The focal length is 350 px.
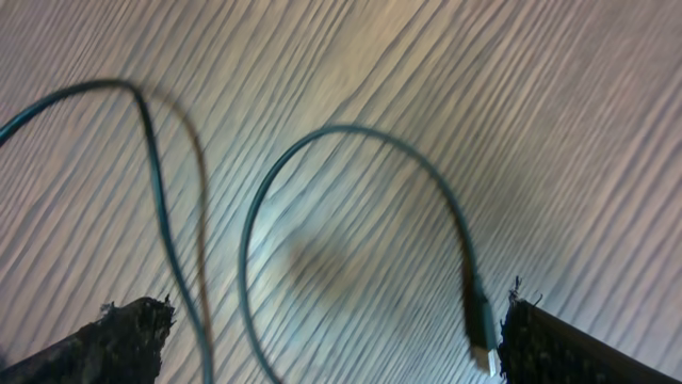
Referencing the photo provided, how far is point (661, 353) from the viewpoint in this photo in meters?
0.180

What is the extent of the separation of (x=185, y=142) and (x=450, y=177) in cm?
15.3

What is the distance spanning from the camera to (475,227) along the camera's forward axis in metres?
0.189

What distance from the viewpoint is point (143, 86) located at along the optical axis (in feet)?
0.677

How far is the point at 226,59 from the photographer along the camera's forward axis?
0.203 metres

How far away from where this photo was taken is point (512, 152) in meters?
0.189

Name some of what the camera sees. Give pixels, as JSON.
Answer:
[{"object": "curved strand", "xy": [350, 129]}]

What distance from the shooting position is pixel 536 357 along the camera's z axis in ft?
0.264

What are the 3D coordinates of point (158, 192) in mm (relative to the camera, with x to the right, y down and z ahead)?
(-106, 1, 203)

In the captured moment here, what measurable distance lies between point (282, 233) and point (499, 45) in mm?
161

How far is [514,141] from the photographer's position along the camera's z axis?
0.622ft

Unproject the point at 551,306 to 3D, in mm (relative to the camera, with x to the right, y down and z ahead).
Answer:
(115, 63, 184)

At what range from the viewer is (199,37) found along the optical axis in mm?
205

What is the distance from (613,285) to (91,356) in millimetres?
228

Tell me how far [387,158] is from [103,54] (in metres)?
0.183
